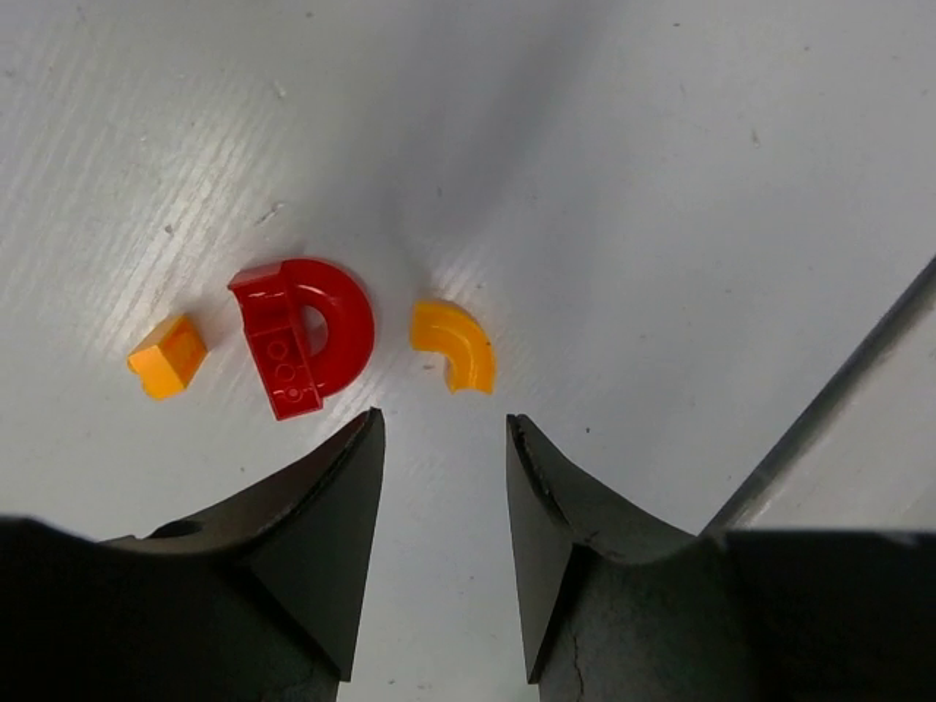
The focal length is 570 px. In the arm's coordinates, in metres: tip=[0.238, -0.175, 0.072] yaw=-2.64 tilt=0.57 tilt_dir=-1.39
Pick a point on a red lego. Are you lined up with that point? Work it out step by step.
Red lego: pixel (274, 291)
Where the gripper would land: (417, 346)
Gap right in the picture ≈ -0.046 m
Gap up in the picture ≈ 0.024 m
Picture right, in the arm's axes = (cos(yaw), sin(yaw)) = (cos(-2.64), sin(-2.64)) = (-0.877, -0.481)
Picture up, in the arm's axes = (-sin(yaw), cos(yaw)) = (0.481, -0.877)
Move = gap right · picture right + gap up · picture up = -0.046 · (-0.877, -0.481) + 0.024 · (0.481, -0.877) = (0.052, 0.001) m
Goal = tip + move = (0.238, -0.175) + (0.052, 0.001) = (0.290, -0.174) m
Length of the move = √(0.052² + 0.001²) = 0.052 m
Lined up (within 0.02 m)? 0.052 ≥ 0.02, so no
